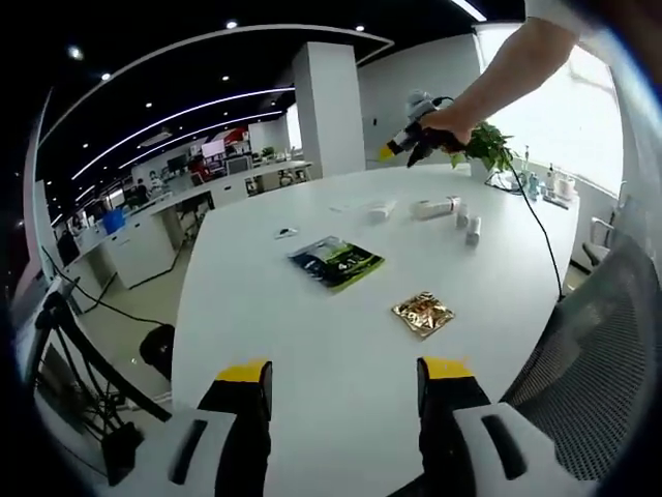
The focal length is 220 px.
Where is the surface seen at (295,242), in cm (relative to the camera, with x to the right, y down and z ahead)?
(-10.3, -4.3, 47.9)

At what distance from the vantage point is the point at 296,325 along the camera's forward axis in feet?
0.885

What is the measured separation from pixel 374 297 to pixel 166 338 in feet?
3.886

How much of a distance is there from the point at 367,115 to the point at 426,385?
161.22 inches

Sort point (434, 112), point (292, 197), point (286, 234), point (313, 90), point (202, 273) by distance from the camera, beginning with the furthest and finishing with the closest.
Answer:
point (313, 90) → point (292, 197) → point (286, 234) → point (202, 273) → point (434, 112)

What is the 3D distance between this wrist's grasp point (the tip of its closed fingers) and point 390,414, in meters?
0.106

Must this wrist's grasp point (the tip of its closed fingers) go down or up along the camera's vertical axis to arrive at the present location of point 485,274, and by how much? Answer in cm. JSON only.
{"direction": "up", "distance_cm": 2.9}

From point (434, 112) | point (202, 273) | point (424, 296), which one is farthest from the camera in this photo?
point (202, 273)

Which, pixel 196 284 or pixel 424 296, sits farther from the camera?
pixel 196 284

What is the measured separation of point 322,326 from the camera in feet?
0.871

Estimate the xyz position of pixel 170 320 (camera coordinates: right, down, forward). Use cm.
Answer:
(-142.5, 48.4, 135.6)

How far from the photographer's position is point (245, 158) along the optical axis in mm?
3349

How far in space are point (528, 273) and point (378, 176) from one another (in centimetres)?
89.6

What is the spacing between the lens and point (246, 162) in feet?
11.081

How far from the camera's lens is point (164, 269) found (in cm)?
202.3

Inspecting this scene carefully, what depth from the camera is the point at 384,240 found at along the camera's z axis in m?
0.443

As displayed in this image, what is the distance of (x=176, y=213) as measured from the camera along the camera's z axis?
2.538 metres

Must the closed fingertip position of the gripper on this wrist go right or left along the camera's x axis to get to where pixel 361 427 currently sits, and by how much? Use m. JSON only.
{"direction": "right", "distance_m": 0.020}

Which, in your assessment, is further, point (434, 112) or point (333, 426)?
point (434, 112)

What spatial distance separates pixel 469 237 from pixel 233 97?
17.433 feet

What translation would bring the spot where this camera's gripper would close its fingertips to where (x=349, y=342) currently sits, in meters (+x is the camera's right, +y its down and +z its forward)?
(0.011, 0.042, 0.117)

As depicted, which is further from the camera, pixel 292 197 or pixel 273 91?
pixel 273 91

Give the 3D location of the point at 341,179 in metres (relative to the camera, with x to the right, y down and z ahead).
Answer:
(0.001, -0.413, 1.044)

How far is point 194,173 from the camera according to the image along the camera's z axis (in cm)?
321.8

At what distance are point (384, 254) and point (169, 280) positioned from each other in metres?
2.523

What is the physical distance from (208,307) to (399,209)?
0.528 metres

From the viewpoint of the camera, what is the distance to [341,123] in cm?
248.6
